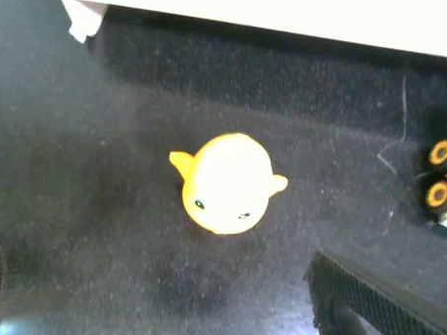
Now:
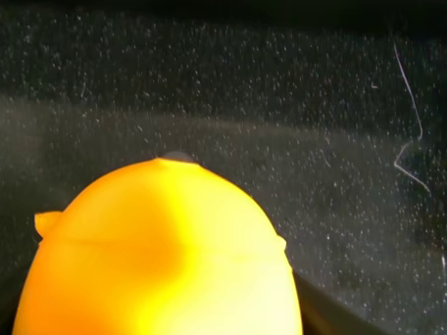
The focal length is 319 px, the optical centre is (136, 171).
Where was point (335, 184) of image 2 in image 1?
[335, 162]
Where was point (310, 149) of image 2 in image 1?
[324, 140]
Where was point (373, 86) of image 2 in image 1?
[379, 104]
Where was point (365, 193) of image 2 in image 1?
[353, 170]
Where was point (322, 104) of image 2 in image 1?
[340, 112]
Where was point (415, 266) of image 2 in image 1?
[371, 214]
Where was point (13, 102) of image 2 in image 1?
[147, 92]
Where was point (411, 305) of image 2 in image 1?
[362, 233]
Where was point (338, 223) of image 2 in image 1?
[331, 184]
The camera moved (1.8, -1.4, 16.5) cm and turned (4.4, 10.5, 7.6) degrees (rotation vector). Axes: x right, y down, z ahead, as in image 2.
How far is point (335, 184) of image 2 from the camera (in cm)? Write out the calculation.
Match in image 1: (335, 162)
Lens distortion: small
Without the rotation = (335, 162) rotated by (-4.4, -10.5, -7.6) degrees = (260, 166)
Disparity in x = 260 − 335 = -75 px
Pixels from centre = 260 − 136 = 124 px
Depth = (focal length × move right − pixels from centre × move ahead) ÷ disparity = (319 × 1.8 − 124 × 16.5) ÷ (-75) = (574.2 − 2046) ÷ (-75) = -1471.8 ÷ (-75) = 19.6 cm
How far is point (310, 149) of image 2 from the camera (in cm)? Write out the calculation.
Match in image 1: (324, 140)
Lens distortion: small
Without the rotation = (324, 140) rotated by (-4.4, -10.5, -7.6) degrees = (248, 147)
Disparity in x = 248 − 310 = -62 px
Pixels from centre = 248 − 136 = 112 px
Depth = (focal length × move right − pixels from centre × move ahead) ÷ disparity = (319 × 1.8 − 112 × 16.5) ÷ (-62) = (574.2 − 1848) ÷ (-62) = -1273.8 ÷ (-62) = 20.5 cm
